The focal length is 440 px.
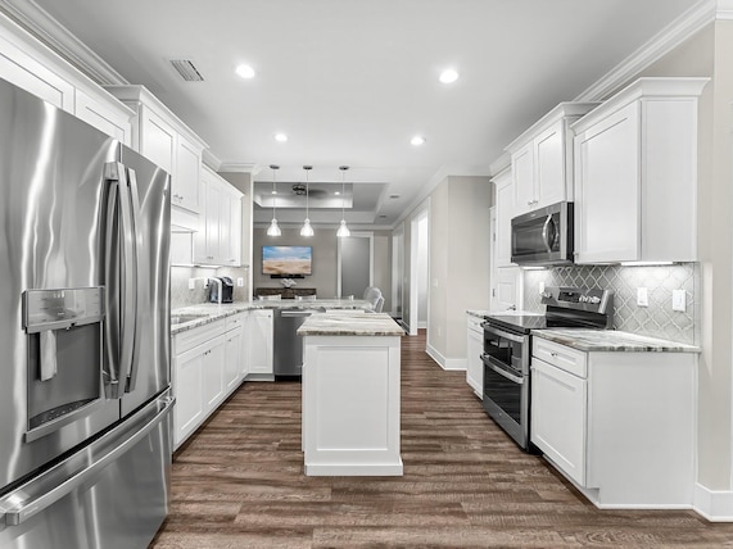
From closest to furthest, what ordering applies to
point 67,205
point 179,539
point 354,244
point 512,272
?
1. point 67,205
2. point 179,539
3. point 512,272
4. point 354,244

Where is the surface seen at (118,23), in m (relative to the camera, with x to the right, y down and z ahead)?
(-1.38, -1.39, 2.41)

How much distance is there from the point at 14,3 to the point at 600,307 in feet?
12.5

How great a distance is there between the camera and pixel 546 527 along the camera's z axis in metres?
2.19

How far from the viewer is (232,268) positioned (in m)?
5.49

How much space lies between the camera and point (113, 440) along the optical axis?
159 centimetres

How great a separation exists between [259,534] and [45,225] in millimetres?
1648

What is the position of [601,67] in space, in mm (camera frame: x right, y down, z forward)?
(1565, -1385, 2999)

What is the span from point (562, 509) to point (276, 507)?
1.51m

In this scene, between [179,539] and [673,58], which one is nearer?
[179,539]

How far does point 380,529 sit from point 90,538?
1.26 m

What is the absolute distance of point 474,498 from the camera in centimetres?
246

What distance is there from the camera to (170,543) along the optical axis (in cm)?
199

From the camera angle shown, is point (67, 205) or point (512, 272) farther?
point (512, 272)

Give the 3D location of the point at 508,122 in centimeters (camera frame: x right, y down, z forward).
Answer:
(129, -138, 405)

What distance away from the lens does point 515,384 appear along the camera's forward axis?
3200 mm

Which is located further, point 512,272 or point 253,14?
point 512,272

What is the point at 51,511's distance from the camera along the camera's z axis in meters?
1.30

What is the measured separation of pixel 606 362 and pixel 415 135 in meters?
2.81

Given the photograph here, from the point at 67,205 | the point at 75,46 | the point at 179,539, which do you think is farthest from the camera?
the point at 75,46

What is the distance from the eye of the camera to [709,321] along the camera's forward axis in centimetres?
229

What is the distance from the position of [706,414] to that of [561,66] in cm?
225

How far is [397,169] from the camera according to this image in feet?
18.9
